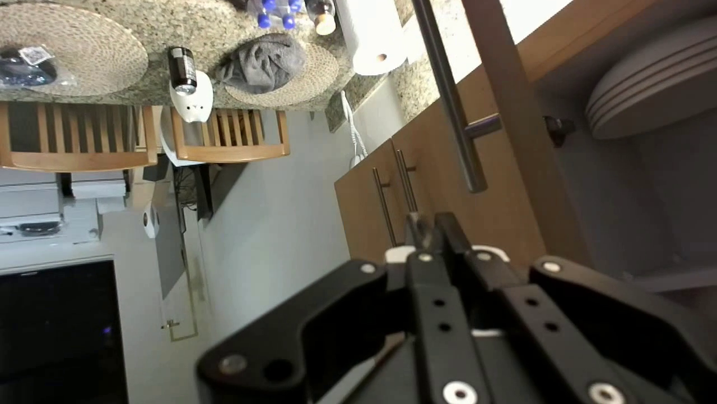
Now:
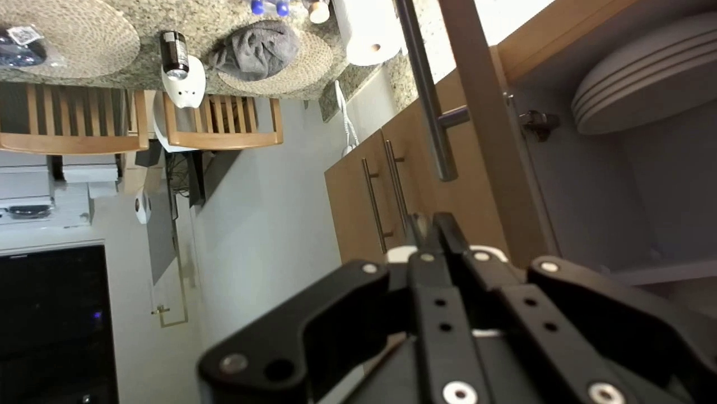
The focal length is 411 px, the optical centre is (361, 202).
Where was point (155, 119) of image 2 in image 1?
[163, 134]
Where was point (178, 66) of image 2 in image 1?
[186, 81]
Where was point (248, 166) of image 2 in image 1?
[255, 179]
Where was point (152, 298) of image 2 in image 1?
[161, 313]
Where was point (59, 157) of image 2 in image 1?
[68, 174]
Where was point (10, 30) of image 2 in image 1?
[21, 51]
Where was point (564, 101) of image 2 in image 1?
[577, 105]
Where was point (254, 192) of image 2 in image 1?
[261, 204]
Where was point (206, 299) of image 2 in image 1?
[215, 312]
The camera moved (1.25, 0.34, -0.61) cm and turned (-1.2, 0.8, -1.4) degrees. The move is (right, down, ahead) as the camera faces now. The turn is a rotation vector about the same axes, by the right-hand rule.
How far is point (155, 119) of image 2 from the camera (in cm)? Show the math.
Match in image 1: (163, 134)
Lens distortion: small
Corrected for the turn = (163, 134) rotated by (1.2, -0.8, 1.4) degrees = (157, 120)
Disparity in x = 157 - 155 = 2 px, too small to triangulate
Depth by eye ≈ 186.2 cm
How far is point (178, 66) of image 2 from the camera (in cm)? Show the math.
Match in image 1: (186, 81)
Lens distortion: small
Corrected for the turn = (186, 81) rotated by (1.2, -0.8, 1.4) degrees = (181, 66)
Disparity in x = 181 - 178 = 3 px, too small to triangulate
Depth by eye ≈ 110.1 cm
